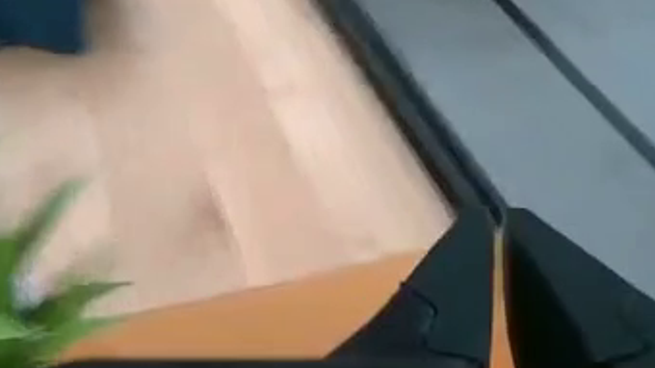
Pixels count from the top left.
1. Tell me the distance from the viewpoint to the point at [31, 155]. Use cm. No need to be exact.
35 cm
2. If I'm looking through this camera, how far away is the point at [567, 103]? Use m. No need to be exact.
1.71 m
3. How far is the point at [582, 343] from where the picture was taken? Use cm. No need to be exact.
6 cm
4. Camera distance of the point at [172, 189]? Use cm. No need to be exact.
34 cm
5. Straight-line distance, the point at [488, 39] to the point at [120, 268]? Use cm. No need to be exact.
176 cm
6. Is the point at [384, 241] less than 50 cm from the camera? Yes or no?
yes
